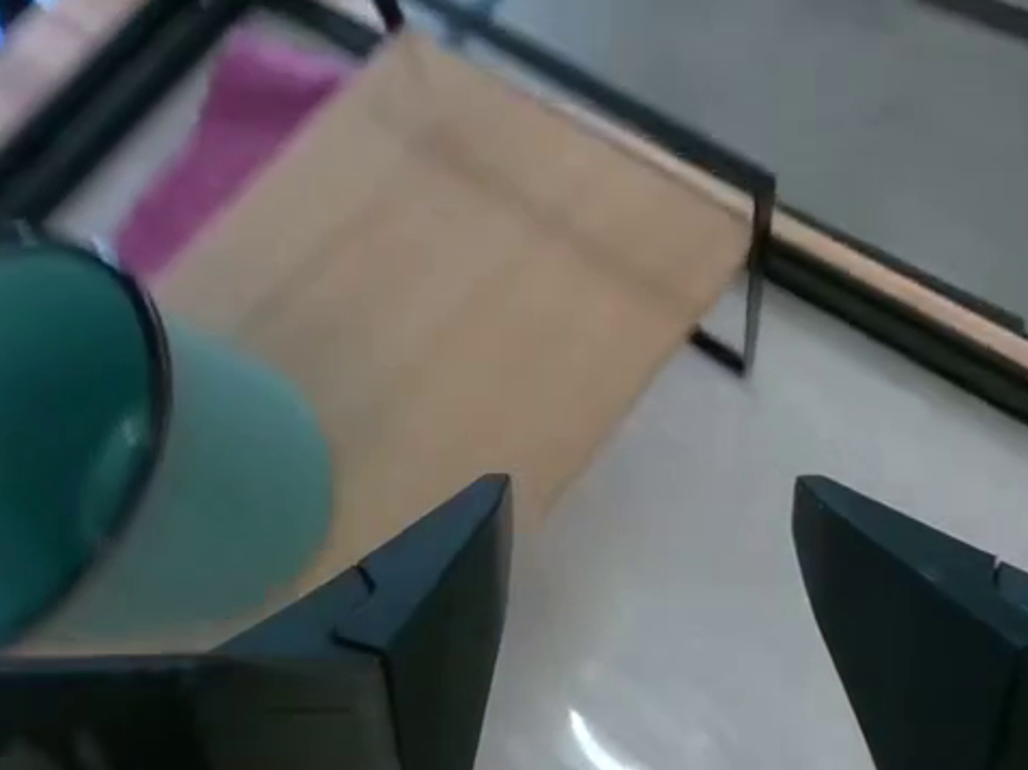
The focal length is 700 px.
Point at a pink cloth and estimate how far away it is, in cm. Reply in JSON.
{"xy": [272, 78], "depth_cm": 48.6}
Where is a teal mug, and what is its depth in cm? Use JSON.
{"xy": [95, 452], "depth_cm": 23.7}
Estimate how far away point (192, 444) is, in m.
0.177
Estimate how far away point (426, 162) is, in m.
0.291
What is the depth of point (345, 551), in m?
0.245
